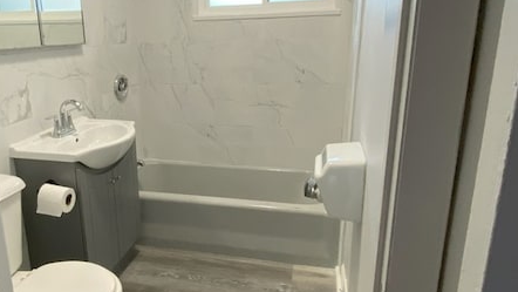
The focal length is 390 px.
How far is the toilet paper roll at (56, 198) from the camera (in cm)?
179.3
